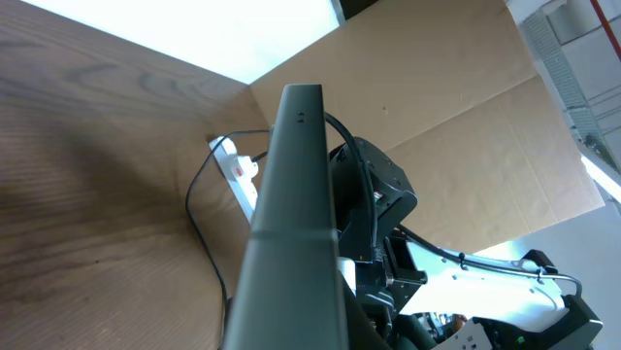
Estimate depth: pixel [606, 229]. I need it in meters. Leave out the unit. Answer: 3.170
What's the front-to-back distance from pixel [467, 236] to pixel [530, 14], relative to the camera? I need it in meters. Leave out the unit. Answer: 2.218
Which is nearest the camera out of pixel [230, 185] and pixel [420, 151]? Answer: pixel [230, 185]
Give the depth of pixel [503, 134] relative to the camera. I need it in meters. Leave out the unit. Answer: 0.907
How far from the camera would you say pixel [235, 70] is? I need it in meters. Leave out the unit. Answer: 0.926
